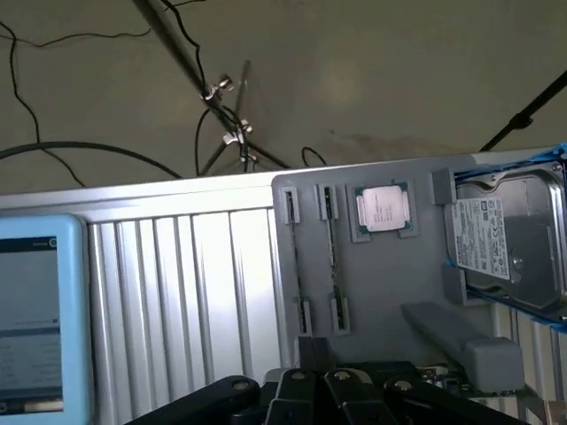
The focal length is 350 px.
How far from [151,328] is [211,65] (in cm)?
106.7

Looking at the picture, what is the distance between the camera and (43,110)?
1.197 m

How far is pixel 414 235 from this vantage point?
339 millimetres

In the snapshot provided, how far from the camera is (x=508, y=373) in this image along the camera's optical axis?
0.211 meters

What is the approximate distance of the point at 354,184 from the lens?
1.127ft

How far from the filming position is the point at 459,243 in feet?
1.043

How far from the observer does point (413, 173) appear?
34.9cm

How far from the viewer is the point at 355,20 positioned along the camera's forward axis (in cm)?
121.4

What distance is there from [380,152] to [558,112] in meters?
0.638

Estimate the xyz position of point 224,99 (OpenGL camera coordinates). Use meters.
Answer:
(-0.201, 0.405, -1.203)

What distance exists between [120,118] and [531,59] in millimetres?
1454

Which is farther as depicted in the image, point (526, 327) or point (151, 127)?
point (151, 127)

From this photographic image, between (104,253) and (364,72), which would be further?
(364,72)

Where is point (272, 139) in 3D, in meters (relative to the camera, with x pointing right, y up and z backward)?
(-0.036, 0.266, -1.205)

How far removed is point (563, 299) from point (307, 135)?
41.57 inches

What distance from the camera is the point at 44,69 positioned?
1.198m

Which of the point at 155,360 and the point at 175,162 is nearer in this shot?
the point at 155,360

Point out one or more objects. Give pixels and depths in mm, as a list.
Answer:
- flat grey tray (390, 293): 350 mm
